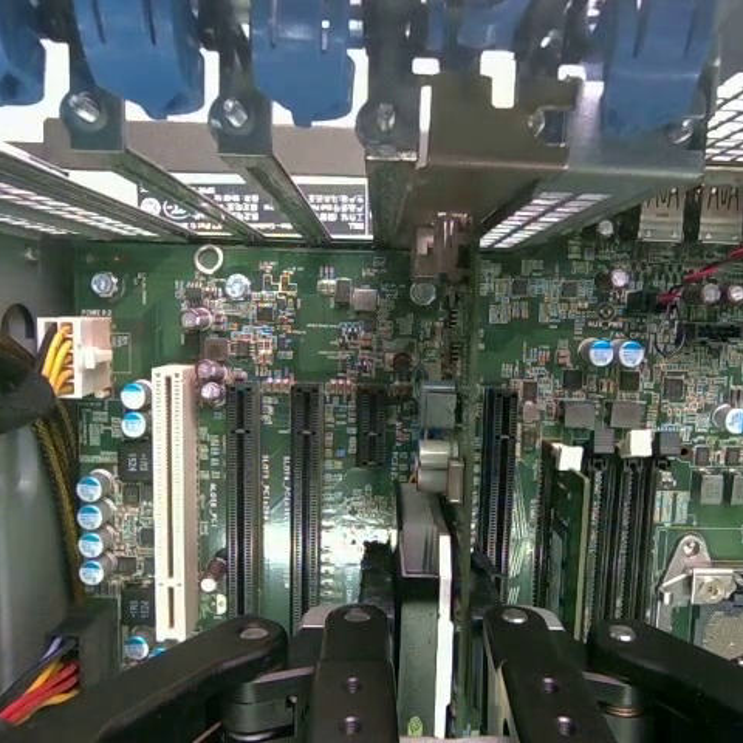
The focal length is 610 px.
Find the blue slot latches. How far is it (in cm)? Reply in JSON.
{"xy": [305, 62], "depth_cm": 7.1}
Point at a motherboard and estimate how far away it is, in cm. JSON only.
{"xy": [367, 310], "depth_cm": 19.2}
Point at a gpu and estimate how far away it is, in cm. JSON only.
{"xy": [421, 588], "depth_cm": 12.6}
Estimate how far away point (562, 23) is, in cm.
7.8
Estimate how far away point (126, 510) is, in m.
0.197
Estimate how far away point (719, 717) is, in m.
0.082
